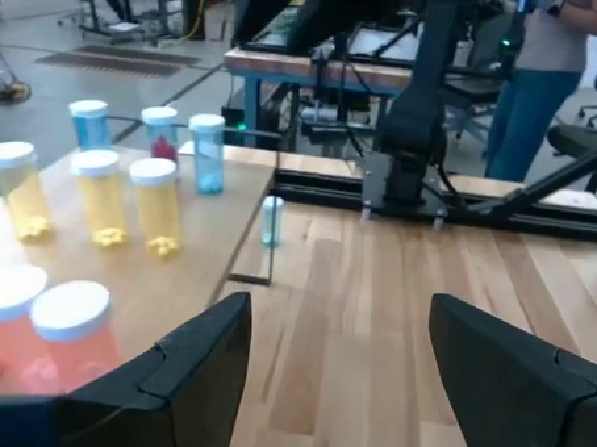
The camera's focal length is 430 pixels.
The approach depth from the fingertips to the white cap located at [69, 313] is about 3.9cm.
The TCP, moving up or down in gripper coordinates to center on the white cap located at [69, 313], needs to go 2.3cm down.
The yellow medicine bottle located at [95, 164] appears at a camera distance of 25.7cm.
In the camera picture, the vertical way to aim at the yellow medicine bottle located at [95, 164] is up.
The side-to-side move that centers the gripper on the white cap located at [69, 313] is 9.9cm left.
